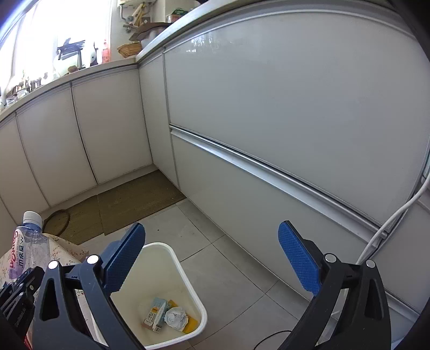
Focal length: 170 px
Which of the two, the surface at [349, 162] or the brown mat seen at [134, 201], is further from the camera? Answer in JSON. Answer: {"answer": "brown mat seen at [134, 201]"}
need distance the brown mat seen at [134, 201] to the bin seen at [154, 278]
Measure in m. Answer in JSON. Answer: {"answer_m": 0.576}
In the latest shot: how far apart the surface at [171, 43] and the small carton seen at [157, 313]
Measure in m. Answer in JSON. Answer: {"answer_m": 0.838}
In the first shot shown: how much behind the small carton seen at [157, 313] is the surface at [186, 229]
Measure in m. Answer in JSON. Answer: {"answer_m": 0.373}
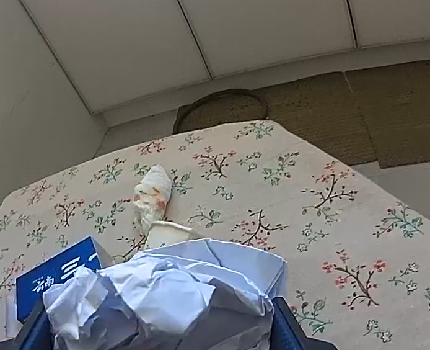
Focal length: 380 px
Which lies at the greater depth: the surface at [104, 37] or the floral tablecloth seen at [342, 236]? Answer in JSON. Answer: {"answer": "surface at [104, 37]"}
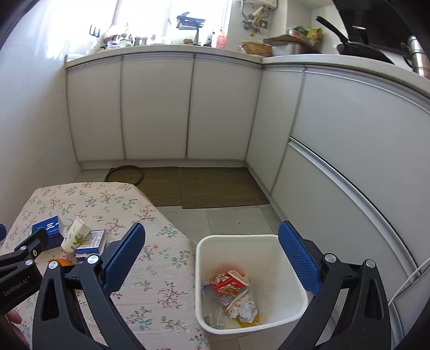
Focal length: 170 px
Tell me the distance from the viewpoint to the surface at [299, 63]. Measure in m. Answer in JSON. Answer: {"answer_m": 0.488}
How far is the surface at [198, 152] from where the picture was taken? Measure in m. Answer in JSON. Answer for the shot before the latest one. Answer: {"answer_m": 0.468}
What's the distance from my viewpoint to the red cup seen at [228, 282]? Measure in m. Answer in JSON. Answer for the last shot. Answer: {"answer_m": 0.397}
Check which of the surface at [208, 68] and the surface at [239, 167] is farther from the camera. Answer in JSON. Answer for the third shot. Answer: {"answer": "surface at [239, 167]"}
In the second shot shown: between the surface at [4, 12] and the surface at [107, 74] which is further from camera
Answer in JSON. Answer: {"answer": "surface at [107, 74]"}
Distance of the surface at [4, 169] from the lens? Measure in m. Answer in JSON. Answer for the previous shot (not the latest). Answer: {"answer_m": 0.766}
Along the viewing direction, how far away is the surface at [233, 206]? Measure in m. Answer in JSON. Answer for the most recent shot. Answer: {"answer_m": 0.854}
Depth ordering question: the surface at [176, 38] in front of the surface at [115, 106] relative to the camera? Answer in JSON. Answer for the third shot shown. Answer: {"answer": false}
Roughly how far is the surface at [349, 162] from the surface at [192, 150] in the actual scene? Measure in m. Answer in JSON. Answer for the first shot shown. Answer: {"answer_m": 0.460}
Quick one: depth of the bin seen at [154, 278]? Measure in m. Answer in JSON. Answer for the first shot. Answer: {"answer_m": 0.376}
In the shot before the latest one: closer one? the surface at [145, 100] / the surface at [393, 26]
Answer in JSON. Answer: {"answer": "surface at [393, 26]"}
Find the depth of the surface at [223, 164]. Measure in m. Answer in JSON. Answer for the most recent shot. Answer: {"answer_m": 1.147}
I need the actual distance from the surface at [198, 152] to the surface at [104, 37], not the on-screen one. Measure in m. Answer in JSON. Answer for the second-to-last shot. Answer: {"answer_m": 0.659}
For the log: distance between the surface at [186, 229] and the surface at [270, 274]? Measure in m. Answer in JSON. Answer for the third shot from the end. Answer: {"answer_m": 0.404}
